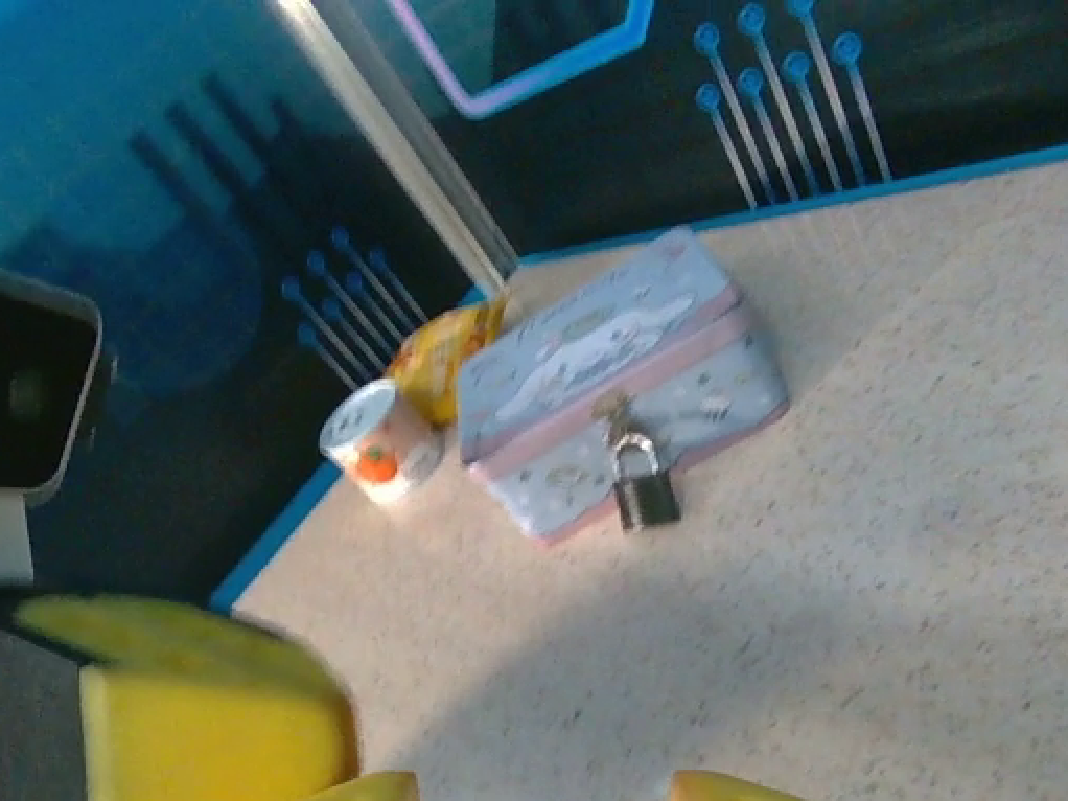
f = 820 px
The width of the padlock at (x=646, y=500) is 2.9 centimetres.
Along its longest axis, the padlock at (x=646, y=500) measures 5.2 centimetres.
As far as I can tell, the padlock at (x=646, y=500) is 43.7 centimetres from the camera.
